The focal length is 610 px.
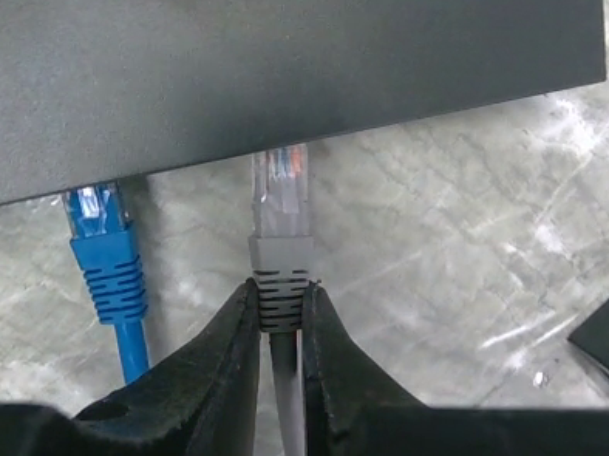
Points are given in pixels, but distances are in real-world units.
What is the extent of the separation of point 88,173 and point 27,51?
0.025 meters

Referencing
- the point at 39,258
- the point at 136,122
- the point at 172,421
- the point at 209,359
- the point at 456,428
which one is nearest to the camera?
the point at 456,428

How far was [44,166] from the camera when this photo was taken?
0.390 ft

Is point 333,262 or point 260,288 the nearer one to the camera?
point 260,288

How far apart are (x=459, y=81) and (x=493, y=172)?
0.041m

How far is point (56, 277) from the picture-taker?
0.150 meters

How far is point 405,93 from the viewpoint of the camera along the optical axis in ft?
0.415

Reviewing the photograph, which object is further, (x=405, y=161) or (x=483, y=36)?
(x=405, y=161)

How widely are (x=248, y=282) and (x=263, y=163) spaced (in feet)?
0.097

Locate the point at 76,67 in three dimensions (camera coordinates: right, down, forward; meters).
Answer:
(-0.043, -0.031, 0.115)

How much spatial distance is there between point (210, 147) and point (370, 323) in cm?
7.1

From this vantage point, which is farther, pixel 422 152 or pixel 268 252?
pixel 422 152

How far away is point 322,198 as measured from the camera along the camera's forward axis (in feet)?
0.511

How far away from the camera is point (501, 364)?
0.579 feet

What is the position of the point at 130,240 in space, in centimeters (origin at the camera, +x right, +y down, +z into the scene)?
(-4.0, 0.3, 13.9)

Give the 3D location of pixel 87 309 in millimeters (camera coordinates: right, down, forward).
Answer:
(-55, 21, 154)

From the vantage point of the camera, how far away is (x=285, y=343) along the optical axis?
0.142 metres

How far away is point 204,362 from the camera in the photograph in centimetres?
9.6

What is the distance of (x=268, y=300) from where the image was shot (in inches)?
5.45

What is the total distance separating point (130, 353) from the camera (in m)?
0.146

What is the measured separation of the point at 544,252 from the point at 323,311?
78 millimetres

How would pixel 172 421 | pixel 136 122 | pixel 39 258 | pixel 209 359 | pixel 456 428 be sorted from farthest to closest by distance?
pixel 39 258 → pixel 136 122 → pixel 209 359 → pixel 172 421 → pixel 456 428

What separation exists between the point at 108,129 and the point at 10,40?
2.4cm
